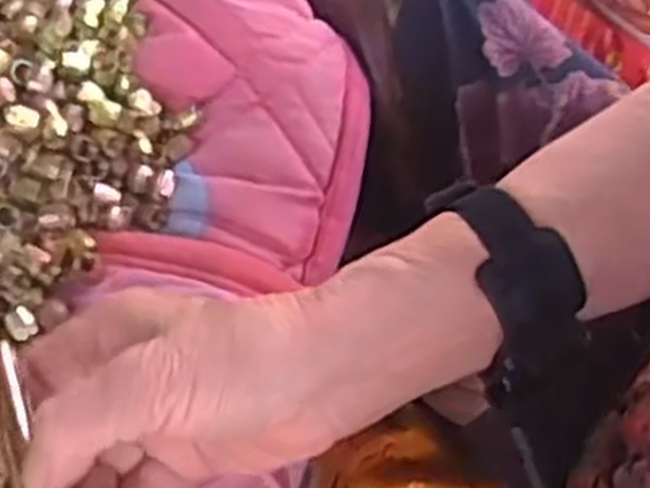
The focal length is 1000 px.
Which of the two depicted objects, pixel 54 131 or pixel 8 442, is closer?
pixel 8 442

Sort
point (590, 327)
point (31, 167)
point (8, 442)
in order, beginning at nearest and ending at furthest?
1. point (8, 442)
2. point (590, 327)
3. point (31, 167)

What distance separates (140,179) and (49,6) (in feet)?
0.337

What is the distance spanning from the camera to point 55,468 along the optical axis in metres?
0.324

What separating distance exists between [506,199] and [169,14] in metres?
0.229

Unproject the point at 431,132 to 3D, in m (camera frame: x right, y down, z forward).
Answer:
(0.058, -0.060, 0.536)

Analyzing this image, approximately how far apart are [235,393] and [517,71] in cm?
27.5

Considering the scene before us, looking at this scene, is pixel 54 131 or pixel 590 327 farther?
pixel 54 131

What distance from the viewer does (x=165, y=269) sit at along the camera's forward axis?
0.459 metres

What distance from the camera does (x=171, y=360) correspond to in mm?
319

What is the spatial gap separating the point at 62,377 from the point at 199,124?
0.578ft

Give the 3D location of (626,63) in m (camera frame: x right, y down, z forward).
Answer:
(0.318, -0.190, 1.039)

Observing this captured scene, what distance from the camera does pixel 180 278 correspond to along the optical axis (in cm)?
45.8

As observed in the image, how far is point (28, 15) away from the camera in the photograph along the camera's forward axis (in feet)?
1.634

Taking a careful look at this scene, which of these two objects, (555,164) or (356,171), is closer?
(555,164)

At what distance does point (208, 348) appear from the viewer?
320mm

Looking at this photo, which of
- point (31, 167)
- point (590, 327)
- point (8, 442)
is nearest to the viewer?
point (8, 442)

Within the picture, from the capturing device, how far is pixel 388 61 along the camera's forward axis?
0.530 metres

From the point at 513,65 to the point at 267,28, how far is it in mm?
130

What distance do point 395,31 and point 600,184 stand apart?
197mm

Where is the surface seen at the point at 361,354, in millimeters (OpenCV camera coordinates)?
(12, 37, 334)

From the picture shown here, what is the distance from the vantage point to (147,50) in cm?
50.7

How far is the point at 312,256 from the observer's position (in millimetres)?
496
